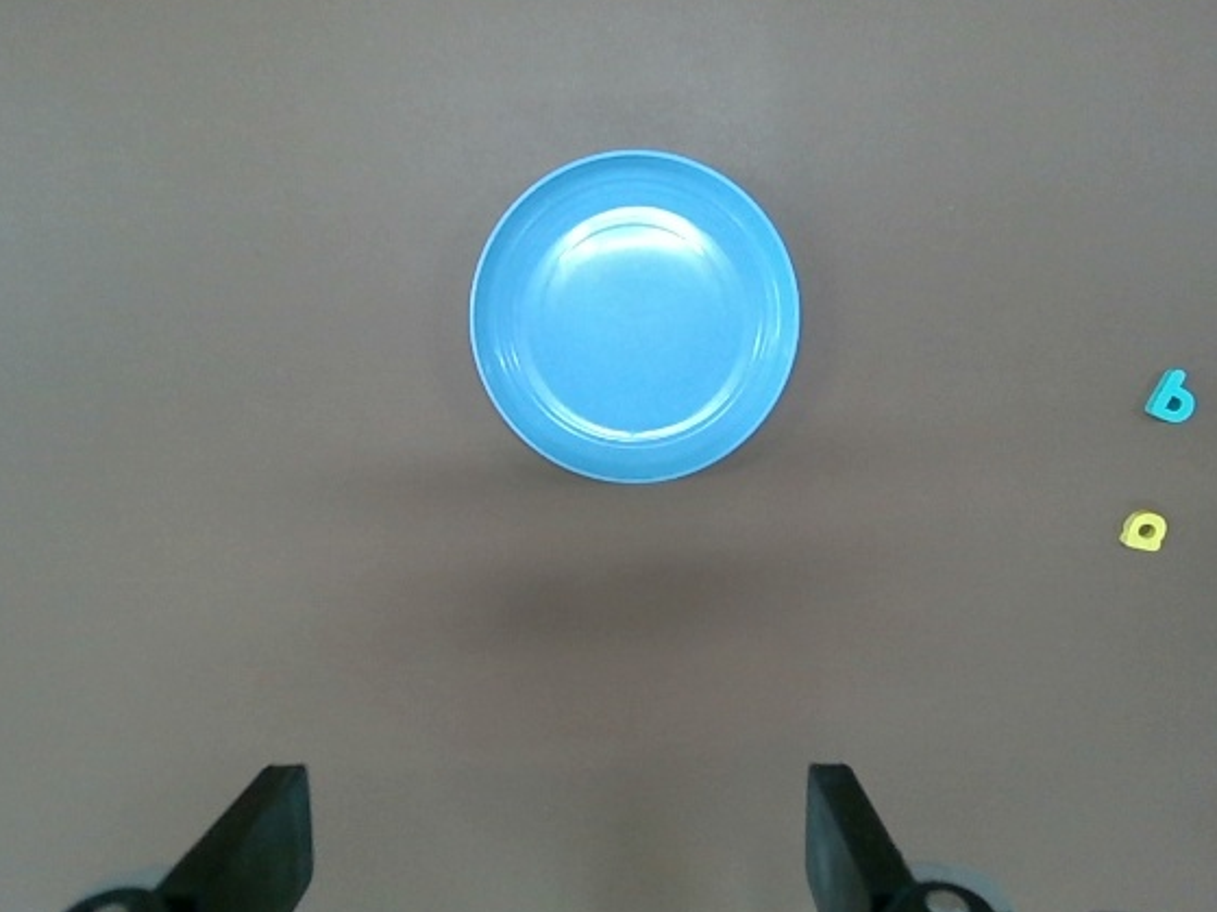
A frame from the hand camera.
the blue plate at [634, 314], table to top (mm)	19
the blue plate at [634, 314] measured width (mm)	196
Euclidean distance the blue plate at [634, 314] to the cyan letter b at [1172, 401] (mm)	348
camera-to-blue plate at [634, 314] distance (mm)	523
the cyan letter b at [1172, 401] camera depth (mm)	534
